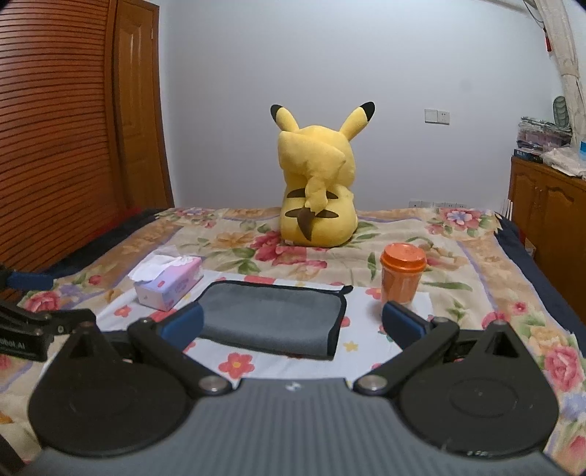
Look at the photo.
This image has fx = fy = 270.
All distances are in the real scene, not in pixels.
The segment joining point (248,301) and point (283,57) has a length of 163.0 cm.
The camera sees point (207,33) at a depth of 147.8 cm.
A straight line from point (447,287) to point (411,428) would be 63.2 cm long.
Between point (372,250) and point (248,301), the lens is nearest to point (248,301).
Point (484,259) lies at roughly 66.7 cm from the camera.
